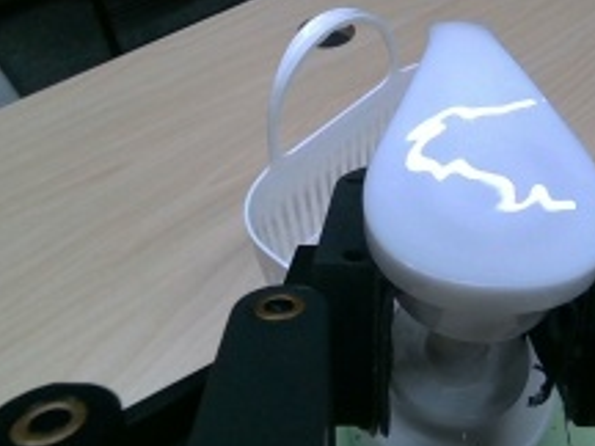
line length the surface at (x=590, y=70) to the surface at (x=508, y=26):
3.4 inches
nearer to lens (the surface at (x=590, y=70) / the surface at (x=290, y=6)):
the surface at (x=590, y=70)
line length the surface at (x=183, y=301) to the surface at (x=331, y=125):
5.6 inches
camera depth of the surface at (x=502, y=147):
3.2 inches
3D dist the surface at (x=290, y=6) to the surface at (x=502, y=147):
19.8 inches
